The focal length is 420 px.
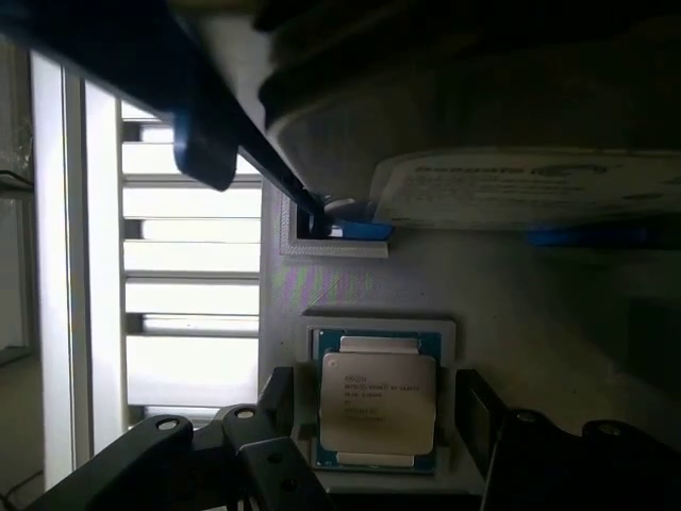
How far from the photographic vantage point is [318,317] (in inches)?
6.15

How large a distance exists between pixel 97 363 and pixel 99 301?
0.027 m

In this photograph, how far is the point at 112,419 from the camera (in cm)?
17.9

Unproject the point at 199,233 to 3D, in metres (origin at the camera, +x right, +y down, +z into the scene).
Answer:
(-0.058, -0.011, 0.174)

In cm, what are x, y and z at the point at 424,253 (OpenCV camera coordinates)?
(3.3, -0.3, 16.2)

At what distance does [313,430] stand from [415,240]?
8.4cm

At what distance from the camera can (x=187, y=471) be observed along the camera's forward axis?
91 millimetres

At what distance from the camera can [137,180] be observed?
0.174 metres

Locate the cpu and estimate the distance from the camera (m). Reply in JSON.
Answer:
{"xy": [378, 400], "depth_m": 0.153}

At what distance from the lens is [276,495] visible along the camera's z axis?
0.069 metres

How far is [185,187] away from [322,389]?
0.099 meters

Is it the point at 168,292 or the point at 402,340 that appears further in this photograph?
the point at 168,292

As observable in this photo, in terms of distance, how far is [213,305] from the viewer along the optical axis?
175mm

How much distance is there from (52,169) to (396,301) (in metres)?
0.151

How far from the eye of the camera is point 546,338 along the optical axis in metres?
0.162

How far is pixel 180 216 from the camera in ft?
0.571
